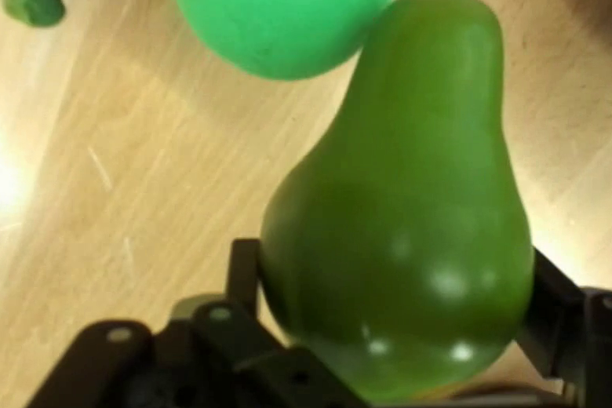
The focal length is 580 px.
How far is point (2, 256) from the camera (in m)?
0.225
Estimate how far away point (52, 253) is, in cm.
22.9
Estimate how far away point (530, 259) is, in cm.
13.6
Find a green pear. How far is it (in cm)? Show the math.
Pixel: (419, 195)
Edge pixels: (265, 217), (515, 181)
Size in pixels = √((515 - 265)² + (217 - 181)²) = 253 px
Real size ≈ 5.9 cm
Distance = focal length × real size / size in pixels = 580 × 5.9 / 253 = 13.5 cm
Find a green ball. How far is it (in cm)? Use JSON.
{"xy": [283, 17], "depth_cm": 13.6}
